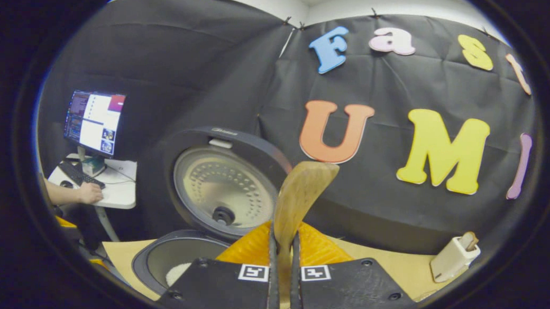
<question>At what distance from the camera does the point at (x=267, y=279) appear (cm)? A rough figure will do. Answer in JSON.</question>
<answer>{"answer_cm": 6}</answer>
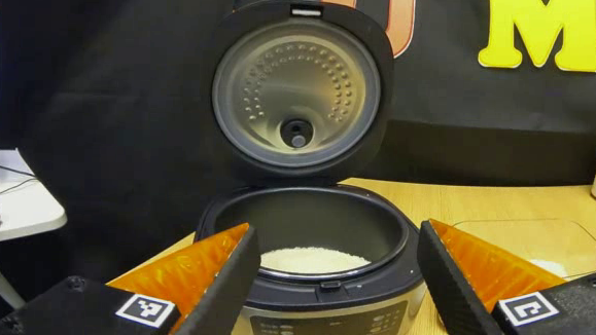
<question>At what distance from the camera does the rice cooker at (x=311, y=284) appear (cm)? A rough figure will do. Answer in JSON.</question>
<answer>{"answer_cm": 24}</answer>
